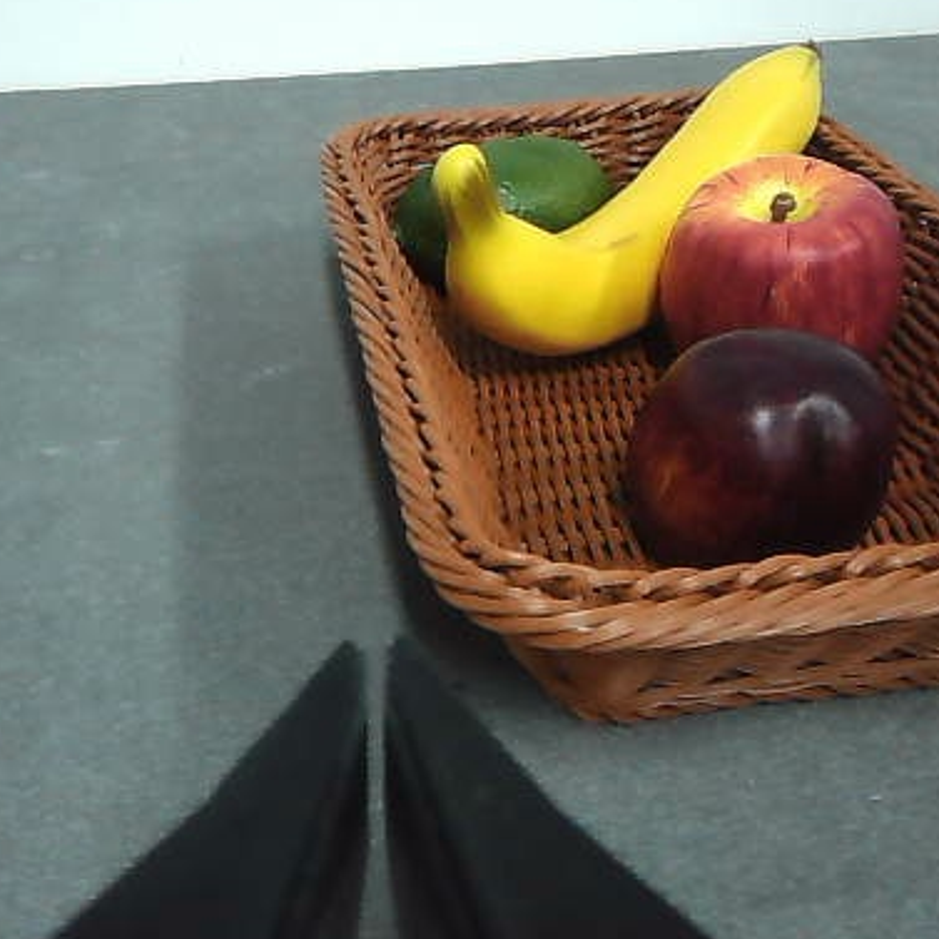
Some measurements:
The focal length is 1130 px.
Please say which way the brown wicker basket at (733, 611) must be moved horizontally for it to be centred in this photo.
left
Answer farther or closer: relative to the camera, which way must the brown wicker basket at (733, 611) move to reach the green fruit at (521, 183)?
farther
To put the plum at (763, 442) where the green fruit at (521, 183) is, should it go right or left in the photo?
left
Of the yellow banana at (621, 227) and the red apple at (783, 250), which would the gripper's fingertips have to travel a shorter distance to reach?
red apple
Toward the plum at (763, 442), does the yellow banana at (621, 227) need to move up or down in the image?
down
